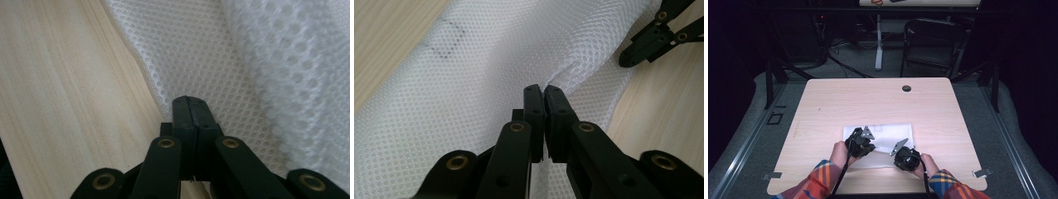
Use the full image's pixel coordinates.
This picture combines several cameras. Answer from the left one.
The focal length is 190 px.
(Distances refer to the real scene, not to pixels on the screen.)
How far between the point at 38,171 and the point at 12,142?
0.023 meters

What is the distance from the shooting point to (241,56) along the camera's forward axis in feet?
0.373

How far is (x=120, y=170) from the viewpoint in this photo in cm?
10.8

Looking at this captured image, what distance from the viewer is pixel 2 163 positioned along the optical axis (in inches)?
5.55

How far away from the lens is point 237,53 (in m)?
0.116

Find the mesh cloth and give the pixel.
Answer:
[214, 53]

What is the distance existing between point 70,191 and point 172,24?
11.4 centimetres

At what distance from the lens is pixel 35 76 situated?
11.5 centimetres

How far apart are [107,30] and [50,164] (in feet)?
0.284

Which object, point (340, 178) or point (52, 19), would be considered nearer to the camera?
point (340, 178)

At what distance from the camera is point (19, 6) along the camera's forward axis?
122 mm

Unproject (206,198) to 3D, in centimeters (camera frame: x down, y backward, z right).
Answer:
(5.5, -10.6, 1.7)

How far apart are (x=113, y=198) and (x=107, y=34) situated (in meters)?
0.103

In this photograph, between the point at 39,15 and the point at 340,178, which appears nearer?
the point at 340,178

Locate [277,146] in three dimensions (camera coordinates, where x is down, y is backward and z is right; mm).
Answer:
(24, -98, 51)

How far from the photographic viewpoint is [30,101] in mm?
113

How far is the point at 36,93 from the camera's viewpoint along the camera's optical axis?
0.114 m

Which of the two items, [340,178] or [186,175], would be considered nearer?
[186,175]
